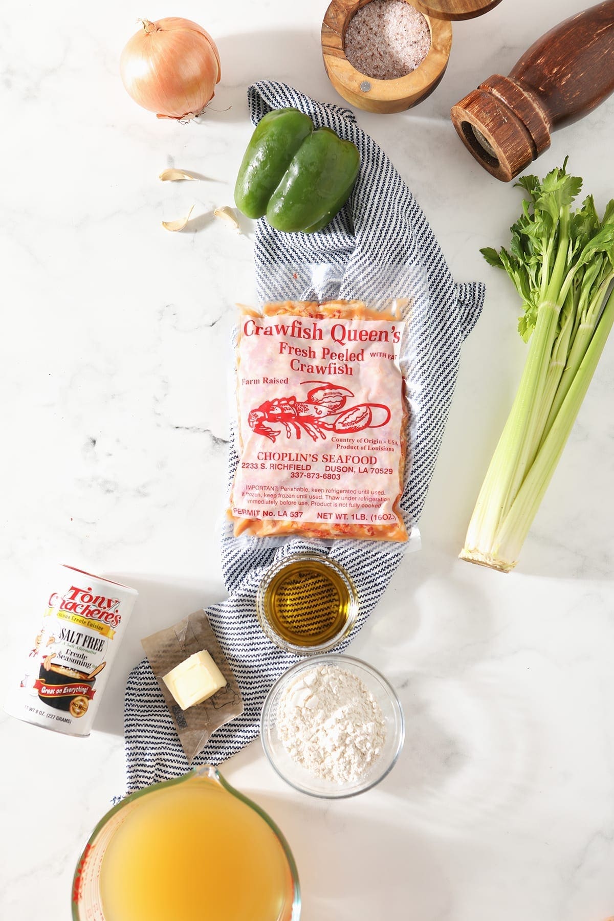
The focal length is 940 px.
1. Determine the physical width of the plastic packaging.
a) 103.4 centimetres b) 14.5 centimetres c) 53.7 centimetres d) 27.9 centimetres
b) 14.5 centimetres
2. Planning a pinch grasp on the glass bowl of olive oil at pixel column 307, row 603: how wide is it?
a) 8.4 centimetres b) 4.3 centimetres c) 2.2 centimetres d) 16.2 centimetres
a) 8.4 centimetres
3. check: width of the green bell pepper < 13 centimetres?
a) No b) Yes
b) Yes
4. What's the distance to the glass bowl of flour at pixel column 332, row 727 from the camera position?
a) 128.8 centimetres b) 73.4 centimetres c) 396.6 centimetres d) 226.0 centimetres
b) 73.4 centimetres
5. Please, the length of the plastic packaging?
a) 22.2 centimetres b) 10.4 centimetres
a) 22.2 centimetres
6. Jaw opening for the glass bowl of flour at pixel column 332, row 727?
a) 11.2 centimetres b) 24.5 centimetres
a) 11.2 centimetres
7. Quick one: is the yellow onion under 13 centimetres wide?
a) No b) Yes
b) Yes
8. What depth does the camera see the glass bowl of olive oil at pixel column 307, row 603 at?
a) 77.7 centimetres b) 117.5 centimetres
a) 77.7 centimetres
